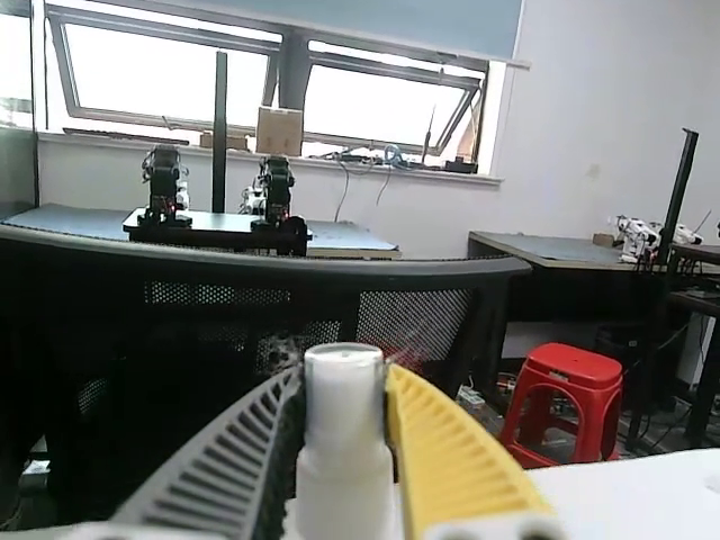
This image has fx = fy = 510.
Prompt: Please tell me the depth of point <626, 345> as seen from the camera. Answer in m. A rough figure will do. Number only.
Response: 2.4

Prompt: For this image, determine the depth of point <584, 171>. Answer in m. A rough figure will do. Number only.
Response: 2.5

Prompt: Is point <36, 127> or point <576, 51> the nearer one?
Response: point <36, 127>

Prompt: How far is point <6, 233> from where the picture was taken? Answer in m. A rough figure will do. Number only.
Response: 0.4

Prompt: What's the extra depth of point <462, 35> beyond point <145, 363>? Answer in m. A rough figure will do. Number only.
Response: 1.7

